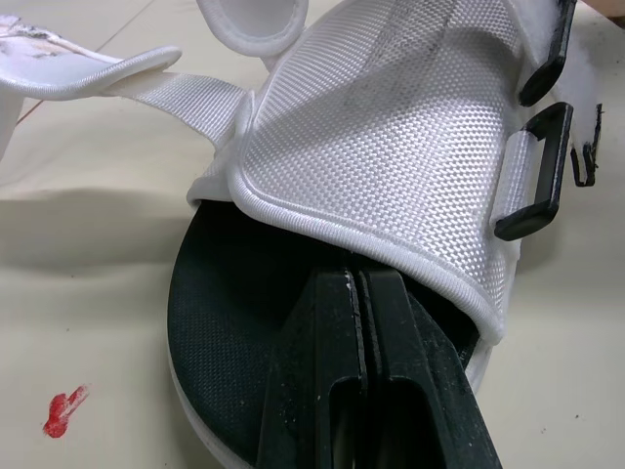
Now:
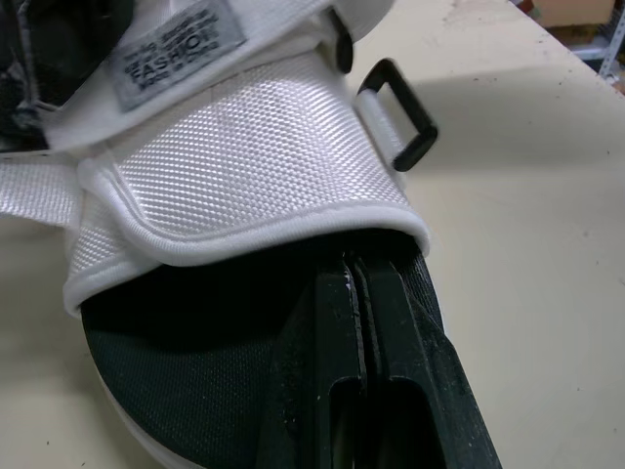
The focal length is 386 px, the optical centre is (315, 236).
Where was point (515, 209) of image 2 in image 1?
hidden
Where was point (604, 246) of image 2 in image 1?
out of view
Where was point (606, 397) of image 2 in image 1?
out of view
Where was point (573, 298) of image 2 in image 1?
out of view
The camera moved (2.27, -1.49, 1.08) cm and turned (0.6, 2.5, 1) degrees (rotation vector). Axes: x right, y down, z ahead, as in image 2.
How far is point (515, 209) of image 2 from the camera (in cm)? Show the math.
In image 1: hidden, so can't triangulate
Depth ≈ 15.1 cm
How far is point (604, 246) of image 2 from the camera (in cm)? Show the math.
In image 1: out of view, so can't triangulate
Depth ≈ 13.6 cm
